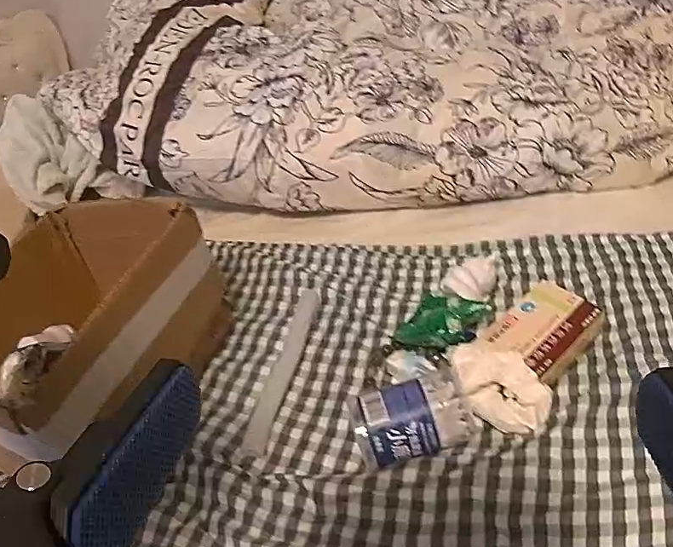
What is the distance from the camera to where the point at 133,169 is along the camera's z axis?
76.2 cm

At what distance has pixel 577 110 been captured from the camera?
0.605 meters

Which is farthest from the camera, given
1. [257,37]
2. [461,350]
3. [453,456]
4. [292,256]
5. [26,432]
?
[257,37]

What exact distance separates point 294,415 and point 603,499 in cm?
26.8

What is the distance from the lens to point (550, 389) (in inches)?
14.77

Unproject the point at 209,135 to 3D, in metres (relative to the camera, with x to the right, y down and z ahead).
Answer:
(-0.180, -0.187, 0.702)

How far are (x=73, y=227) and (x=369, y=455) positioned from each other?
1.429 feet

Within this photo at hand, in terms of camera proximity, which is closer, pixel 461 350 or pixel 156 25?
pixel 461 350

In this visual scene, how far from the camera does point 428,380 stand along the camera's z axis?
39.4 cm

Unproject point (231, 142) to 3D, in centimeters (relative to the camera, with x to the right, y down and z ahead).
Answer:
(-14.7, -17.4, 69.6)

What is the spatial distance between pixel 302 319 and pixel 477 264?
190mm

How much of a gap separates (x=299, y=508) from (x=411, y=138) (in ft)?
1.517

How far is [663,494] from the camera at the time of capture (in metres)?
0.300

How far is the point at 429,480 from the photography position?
1.220ft

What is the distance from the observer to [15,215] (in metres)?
0.835

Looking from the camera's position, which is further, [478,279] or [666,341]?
[478,279]

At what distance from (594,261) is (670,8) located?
0.489 metres

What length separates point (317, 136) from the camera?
674mm

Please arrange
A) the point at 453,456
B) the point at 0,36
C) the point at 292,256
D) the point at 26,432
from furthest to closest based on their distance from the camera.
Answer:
the point at 0,36 → the point at 292,256 → the point at 453,456 → the point at 26,432

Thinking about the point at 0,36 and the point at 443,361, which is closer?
the point at 443,361

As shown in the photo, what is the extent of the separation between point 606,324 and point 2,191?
3.194 feet

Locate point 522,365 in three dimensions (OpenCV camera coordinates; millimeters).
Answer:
(145, 76, 395)

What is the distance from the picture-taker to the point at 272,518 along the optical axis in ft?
1.233
